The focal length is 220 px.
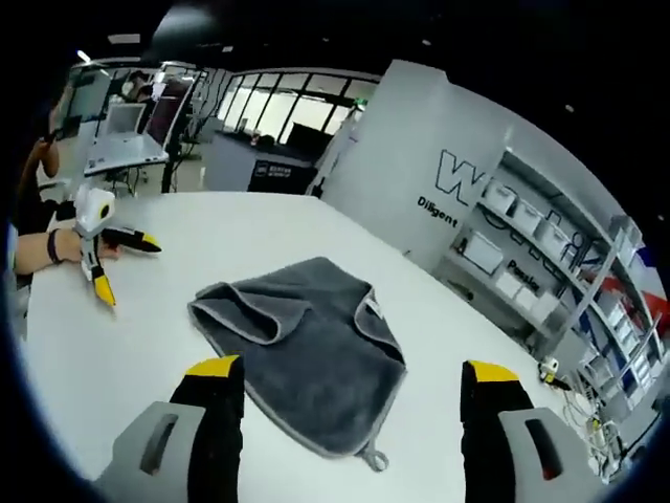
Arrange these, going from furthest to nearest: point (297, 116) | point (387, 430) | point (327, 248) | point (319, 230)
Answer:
1. point (297, 116)
2. point (319, 230)
3. point (327, 248)
4. point (387, 430)

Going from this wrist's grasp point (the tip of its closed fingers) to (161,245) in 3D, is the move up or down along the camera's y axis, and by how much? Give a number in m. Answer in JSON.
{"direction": "up", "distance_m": 0.088}

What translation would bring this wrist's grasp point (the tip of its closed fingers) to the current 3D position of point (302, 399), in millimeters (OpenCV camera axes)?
(-68, 118, 107)

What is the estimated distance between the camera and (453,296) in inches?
32.59

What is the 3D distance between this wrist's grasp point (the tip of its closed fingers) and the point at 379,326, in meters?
0.326

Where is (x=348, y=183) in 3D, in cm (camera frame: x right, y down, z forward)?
(0.9, -96.5, 265.1)

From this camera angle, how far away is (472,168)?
203.1 centimetres

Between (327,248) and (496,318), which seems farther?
(496,318)

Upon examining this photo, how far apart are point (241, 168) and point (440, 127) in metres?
2.262

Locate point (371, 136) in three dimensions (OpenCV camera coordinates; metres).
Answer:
(0.284, -1.497, 2.358)

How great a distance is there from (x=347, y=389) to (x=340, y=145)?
2518mm

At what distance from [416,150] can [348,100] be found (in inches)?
69.49

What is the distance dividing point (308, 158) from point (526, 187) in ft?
8.466

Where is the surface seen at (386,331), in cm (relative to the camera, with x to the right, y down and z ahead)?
(8.1, 14.4, 43.5)

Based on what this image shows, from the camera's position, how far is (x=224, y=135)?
206.1cm

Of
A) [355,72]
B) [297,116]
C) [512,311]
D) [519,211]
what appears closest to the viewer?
[519,211]

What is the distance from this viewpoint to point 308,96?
3333 millimetres

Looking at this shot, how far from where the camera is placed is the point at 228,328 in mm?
267

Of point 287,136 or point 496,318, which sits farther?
point 287,136

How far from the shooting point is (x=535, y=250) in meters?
1.819

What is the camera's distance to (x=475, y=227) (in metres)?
2.154

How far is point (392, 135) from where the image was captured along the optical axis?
2273 mm

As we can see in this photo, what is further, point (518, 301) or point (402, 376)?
point (518, 301)

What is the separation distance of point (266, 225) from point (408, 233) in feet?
7.155

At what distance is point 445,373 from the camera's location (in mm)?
412

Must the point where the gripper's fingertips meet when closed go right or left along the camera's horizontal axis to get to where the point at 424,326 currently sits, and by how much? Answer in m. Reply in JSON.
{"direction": "right", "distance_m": 0.192}

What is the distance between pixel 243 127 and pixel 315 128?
1.575m
